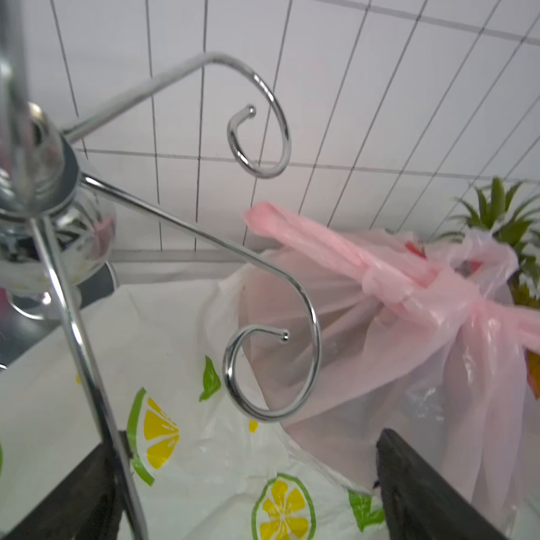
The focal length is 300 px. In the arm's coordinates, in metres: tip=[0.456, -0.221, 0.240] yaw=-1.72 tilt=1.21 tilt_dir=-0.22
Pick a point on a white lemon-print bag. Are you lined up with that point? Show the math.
White lemon-print bag: pixel (226, 479)
Going straight down, the gripper lands at: (191, 519)
Error right in the image ~ 0.029 m
Error up in the image ~ 0.028 m
Image right, in the arm's axes = (cos(yaw), sin(yaw)) = (cos(-1.72), sin(-1.72)) = (-0.149, -0.989)
Image up, in the arm's axes = (-sin(yaw), cos(yaw)) = (0.989, -0.149)
Move = error right * image right + error up * image up = 0.029 * (-0.149, -0.989) + 0.028 * (0.989, -0.149) = (0.023, -0.033) m
Target = tip + move = (0.456, -0.221) + (0.023, -0.033) = (0.479, -0.254) m
Length of the move = sqrt(0.023**2 + (-0.033)**2) = 0.040 m
Lined up (within 0.02 m)? 0.040 >= 0.02, so no
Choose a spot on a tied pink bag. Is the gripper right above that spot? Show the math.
Tied pink bag: pixel (445, 342)
Going straight down, the gripper lands at: (191, 519)
Error right in the image ~ 0.135 m
Error up in the image ~ 0.067 m
Image right, in the arm's axes = (cos(yaw), sin(yaw)) = (cos(-1.72), sin(-1.72)) = (-0.149, -0.989)
Image up, in the arm's axes = (-sin(yaw), cos(yaw)) = (0.989, -0.149)
Move = error right * image right + error up * image up = 0.135 * (-0.149, -0.989) + 0.067 * (0.989, -0.149) = (0.046, -0.143) m
Target = tip + move = (0.456, -0.221) + (0.046, -0.143) = (0.502, -0.364) m
Length of the move = sqrt(0.046**2 + (-0.143)**2) = 0.150 m
Lined up (within 0.02 m)? 0.150 >= 0.02, so no
